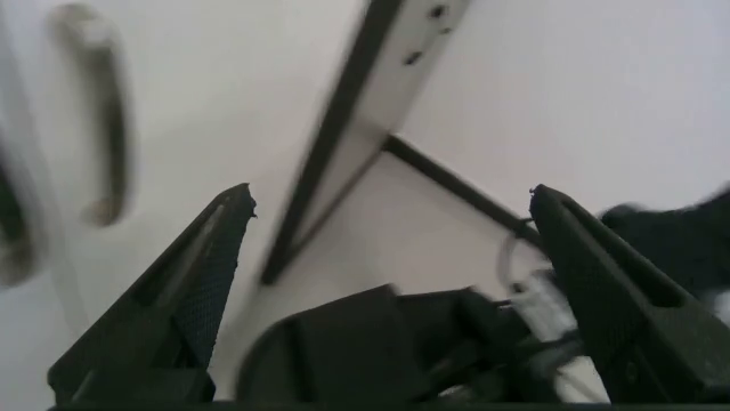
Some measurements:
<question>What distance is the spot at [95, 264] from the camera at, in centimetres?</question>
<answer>Somewhere near 25.2 centimeters.</answer>
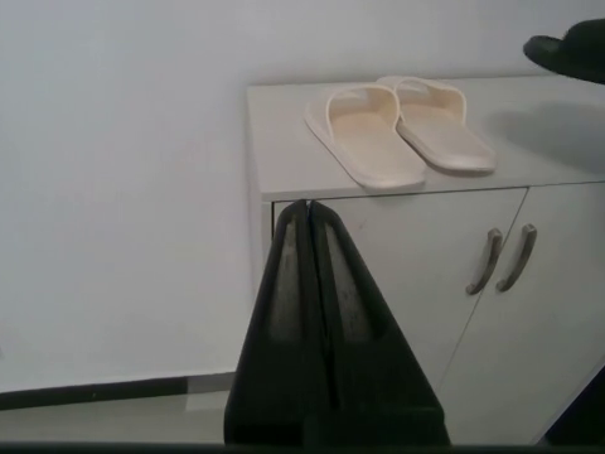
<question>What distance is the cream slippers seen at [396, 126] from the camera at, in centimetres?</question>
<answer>Somewhere near 36.7 centimeters.</answer>
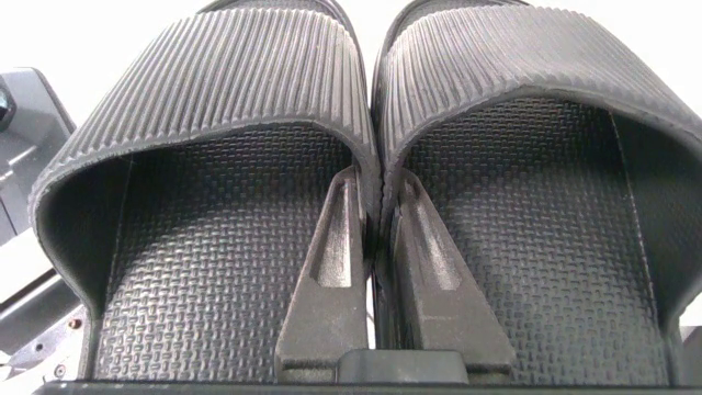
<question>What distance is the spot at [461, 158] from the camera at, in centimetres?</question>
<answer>Somewhere near 12.6 centimeters.</answer>
